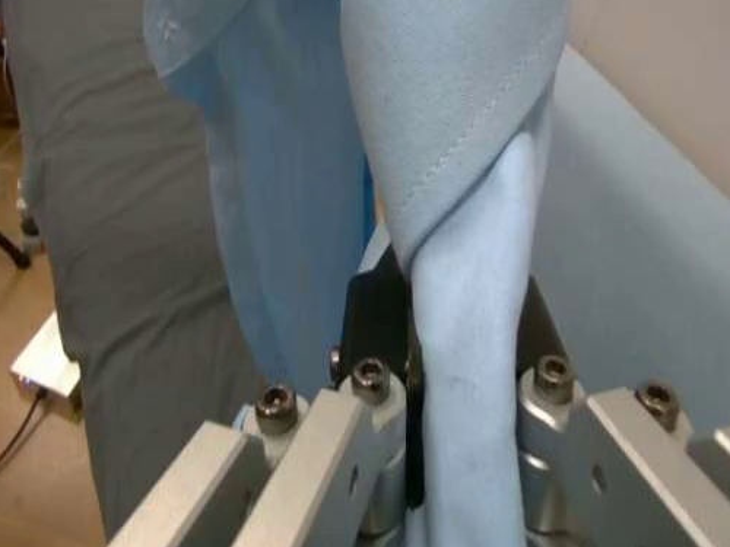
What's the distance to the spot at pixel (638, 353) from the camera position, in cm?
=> 62.6 centimetres
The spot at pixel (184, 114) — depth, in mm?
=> 909 millimetres
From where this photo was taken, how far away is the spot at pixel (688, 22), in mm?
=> 597 millimetres
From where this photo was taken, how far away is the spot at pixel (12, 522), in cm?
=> 93.3 centimetres
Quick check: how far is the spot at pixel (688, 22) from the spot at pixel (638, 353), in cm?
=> 33.2 centimetres
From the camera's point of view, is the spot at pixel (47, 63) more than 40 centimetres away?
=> Yes
